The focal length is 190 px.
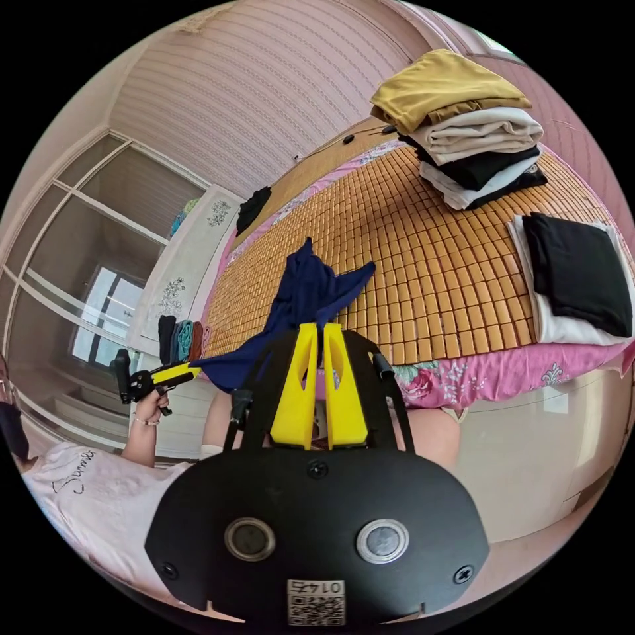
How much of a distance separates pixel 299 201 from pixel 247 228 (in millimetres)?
870

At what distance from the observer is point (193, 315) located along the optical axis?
1478mm

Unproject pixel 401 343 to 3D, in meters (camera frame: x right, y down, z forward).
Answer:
(0.165, 0.036, 0.349)

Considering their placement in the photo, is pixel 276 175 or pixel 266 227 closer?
pixel 266 227

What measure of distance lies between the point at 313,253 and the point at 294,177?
1.264 m

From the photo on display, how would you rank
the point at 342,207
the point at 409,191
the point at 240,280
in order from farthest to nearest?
the point at 240,280 > the point at 342,207 > the point at 409,191

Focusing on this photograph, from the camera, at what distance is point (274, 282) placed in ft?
2.621

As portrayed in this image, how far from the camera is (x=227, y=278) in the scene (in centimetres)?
134.6

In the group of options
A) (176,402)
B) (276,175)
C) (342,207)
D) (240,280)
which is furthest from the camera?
(276,175)

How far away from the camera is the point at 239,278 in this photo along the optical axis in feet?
3.754

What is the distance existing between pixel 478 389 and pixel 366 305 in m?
0.303

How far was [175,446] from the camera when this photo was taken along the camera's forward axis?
1.233 metres

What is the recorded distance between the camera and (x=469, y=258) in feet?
0.973

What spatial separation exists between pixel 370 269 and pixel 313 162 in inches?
57.09

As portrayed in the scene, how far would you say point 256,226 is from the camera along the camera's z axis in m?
1.396

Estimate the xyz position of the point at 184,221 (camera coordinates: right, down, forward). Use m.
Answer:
(-1.440, -1.105, 1.498)

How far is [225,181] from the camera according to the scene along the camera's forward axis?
70.73 inches

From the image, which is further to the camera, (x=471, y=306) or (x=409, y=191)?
(x=409, y=191)

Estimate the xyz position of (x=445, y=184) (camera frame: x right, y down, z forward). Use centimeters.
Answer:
(33.1, -37.0, 33.4)

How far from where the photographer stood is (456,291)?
11.96 inches

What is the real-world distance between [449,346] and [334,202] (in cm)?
74.9

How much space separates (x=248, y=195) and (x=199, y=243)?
3.319ft

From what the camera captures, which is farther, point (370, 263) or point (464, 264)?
point (370, 263)
